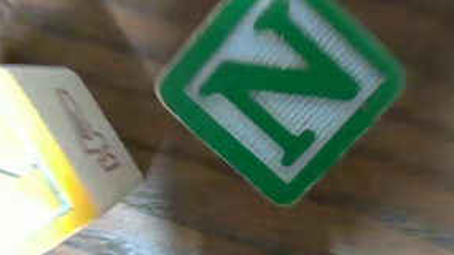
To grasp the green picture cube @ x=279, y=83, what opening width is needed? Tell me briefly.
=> I'd estimate 1.2 inches.
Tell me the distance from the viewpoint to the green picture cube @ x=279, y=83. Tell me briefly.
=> That's 3.2 inches.
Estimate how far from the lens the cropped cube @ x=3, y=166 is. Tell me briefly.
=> Looks like 3.4 inches.
